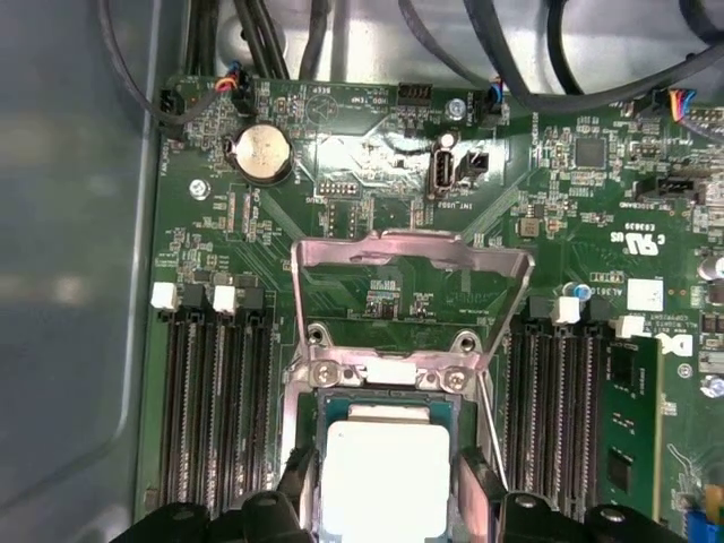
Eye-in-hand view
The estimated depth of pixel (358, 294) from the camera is 16.6 cm.
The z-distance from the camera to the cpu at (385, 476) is 15.1 cm.
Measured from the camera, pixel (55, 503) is 12.3 cm away.
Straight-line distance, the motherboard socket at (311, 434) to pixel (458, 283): 7.7 cm.
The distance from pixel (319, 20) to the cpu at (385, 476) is 17.9 cm.
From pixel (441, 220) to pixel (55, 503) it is 14.9 cm.
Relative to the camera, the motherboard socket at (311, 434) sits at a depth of 16.1 cm.
